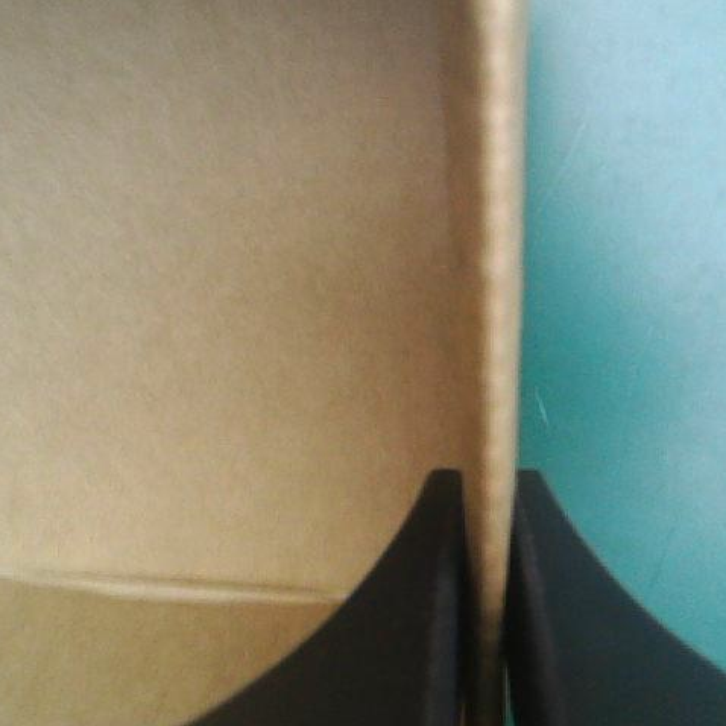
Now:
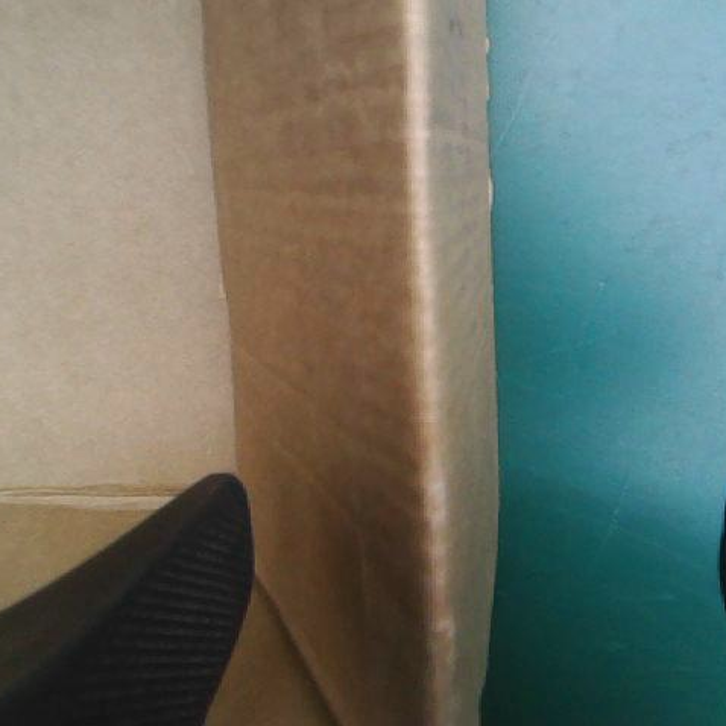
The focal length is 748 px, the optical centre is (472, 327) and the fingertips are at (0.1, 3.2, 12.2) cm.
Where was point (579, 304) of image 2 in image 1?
[628, 350]
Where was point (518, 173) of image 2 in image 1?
[570, 219]
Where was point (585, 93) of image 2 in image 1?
[638, 140]
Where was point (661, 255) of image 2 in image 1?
[710, 303]
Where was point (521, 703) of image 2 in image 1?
out of view
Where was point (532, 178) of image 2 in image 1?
[584, 223]
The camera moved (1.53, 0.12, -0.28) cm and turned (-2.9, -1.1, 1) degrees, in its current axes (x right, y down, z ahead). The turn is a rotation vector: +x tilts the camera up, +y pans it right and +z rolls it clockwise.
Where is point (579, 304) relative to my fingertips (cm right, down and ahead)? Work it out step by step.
Same point in image 1: (628, 350)
Lens distortion: small
Corrected for the turn = (628, 350) rotated by (2.9, 1.1, -1) degrees = (643, 309)
Disparity in x = 643 - 579 = 64 px
Pixels from centre = 643 - 472 = 171 px
Depth = (focal length * move right - pixels from centre * move ahead) / disparity = (748 * 1.53 - 171 * (-0.28)) / 64 = (1144.44 - (-47.88)) / 64 = 1192.32 / 64 = 18.6 cm
Right of the camera = (x - centre x) * depth / focal length = (579 - 472) * 18.6 / 748 = 2.7 cm
Down from the camera = (y - centre y) * depth / focal length = (304 - 327) * 18.6 / 748 = -0.6 cm
Offset = (right, down, depth) - fingertips = (2.7, -0.6, 18.6) - (0.1, 3.2, 12.2) = (2.6, -3.8, 6.4) cm
Between the fingers? no
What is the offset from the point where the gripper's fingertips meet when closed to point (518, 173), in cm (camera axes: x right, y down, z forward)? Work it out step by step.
Same point in image 1: (570, 219)
Lens distortion: small
Corrected for the turn = (570, 219) rotated by (2.9, 1.1, -1) degrees = (583, 178)
Disparity in x = 583 - 518 = 65 px
Pixels from centre = 583 - 472 = 111 px
Depth = (focal length * move right - pixels from centre * move ahead) / disparity = (748 * 1.53 - 111 * (-0.28)) / 65 = (1144.44 - (-31.08)) / 65 = 1175.52 / 65 = 18.1 cm
Right of the camera = (x - centre x) * depth / focal length = (518 - 472) * 18.1 / 748 = 1.1 cm
Down from the camera = (y - centre y) * depth / focal length = (173 - 327) * 18.1 / 748 = -3.7 cm
Offset = (right, down, depth) - fingertips = (1.1, -3.7, 18.1) - (0.1, 3.2, 12.2) = (1.0, -6.9, 5.9) cm
Between the fingers? no
